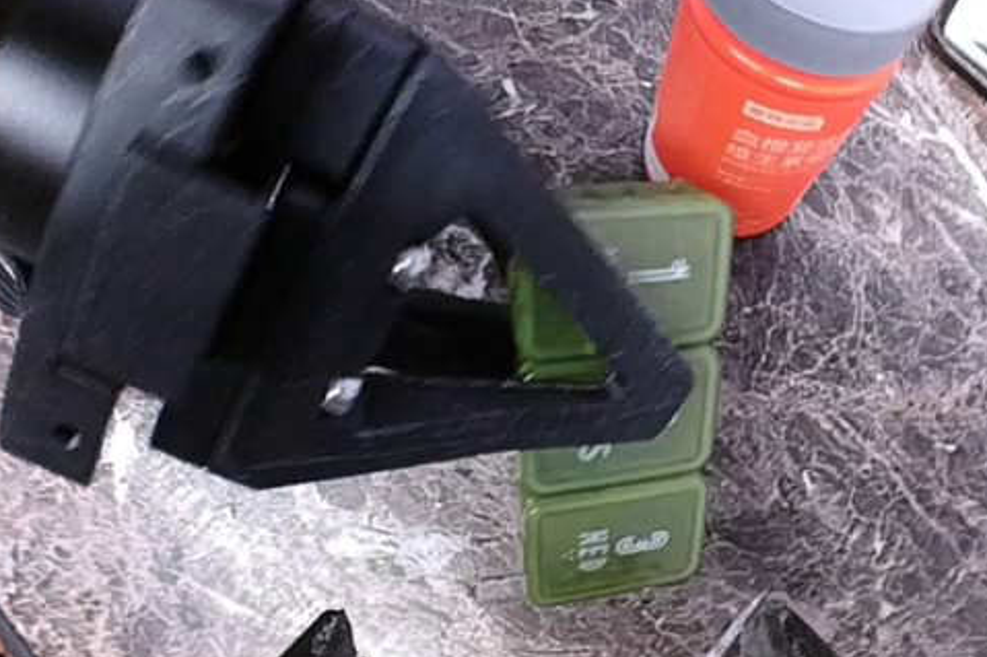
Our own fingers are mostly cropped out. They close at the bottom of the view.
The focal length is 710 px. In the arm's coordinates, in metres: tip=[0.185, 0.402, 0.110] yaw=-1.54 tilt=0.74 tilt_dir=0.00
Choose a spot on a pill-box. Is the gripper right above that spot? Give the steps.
Pill-box: at (594, 544)
Where the gripper would land: (549, 600)
Offset right in the image ≈ 0.009 m
Offset up in the image ≈ 0.013 m
Image right, in the arm's axes = (cos(yaw), sin(yaw)) = (cos(-1.54), sin(-1.54)) = (0.031, -1.000)
Image up, in the arm's axes = (-sin(yaw), cos(yaw)) = (1.000, 0.031)
Move = offset right × image right + offset up × image up = 0.009 × (0.031, -1.000) + 0.013 × (1.000, 0.031) = (0.013, -0.009) m
Goal = tip + move = (0.185, 0.402) + (0.013, -0.009) = (0.198, 0.393) m
Length of the move = √(0.013² + (-0.009)²) = 0.016 m
Lined up (within 0.02 m)? 0.016 < 0.02, so yes
